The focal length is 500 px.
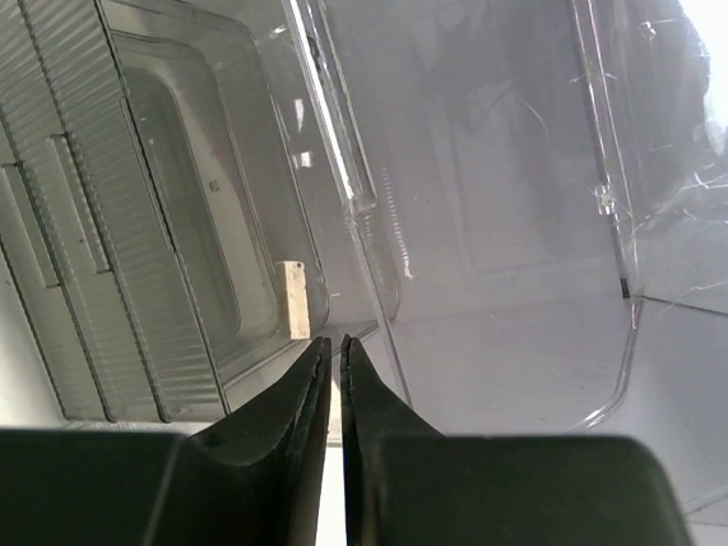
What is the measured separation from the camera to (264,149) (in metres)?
0.397

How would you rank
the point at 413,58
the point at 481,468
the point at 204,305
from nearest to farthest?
the point at 481,468, the point at 413,58, the point at 204,305

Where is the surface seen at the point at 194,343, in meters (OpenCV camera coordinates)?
(-0.080, 0.033, 0.232)

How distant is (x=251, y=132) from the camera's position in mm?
397

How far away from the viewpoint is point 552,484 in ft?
0.103

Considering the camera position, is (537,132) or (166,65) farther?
(166,65)

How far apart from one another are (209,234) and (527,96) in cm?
27.2

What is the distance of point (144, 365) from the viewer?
10.02 inches

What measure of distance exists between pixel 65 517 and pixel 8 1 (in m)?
0.298

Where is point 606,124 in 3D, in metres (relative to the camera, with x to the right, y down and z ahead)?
(0.130, -0.079, 0.270)

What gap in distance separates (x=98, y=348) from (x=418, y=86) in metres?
0.247

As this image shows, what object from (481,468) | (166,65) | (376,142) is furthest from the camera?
(166,65)

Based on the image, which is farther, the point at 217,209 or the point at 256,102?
the point at 217,209

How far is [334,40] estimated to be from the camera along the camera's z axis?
34.2 cm

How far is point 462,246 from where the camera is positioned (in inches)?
12.82

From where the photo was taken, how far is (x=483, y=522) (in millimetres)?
30

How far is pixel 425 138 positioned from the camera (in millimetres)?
326

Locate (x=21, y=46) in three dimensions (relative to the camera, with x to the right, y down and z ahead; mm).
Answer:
(-167, -110, 243)

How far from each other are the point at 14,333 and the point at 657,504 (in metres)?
0.357

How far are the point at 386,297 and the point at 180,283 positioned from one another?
0.552 ft

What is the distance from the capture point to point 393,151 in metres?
0.339

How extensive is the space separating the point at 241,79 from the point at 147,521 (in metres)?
0.395

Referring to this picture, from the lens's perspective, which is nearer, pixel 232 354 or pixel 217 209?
pixel 232 354
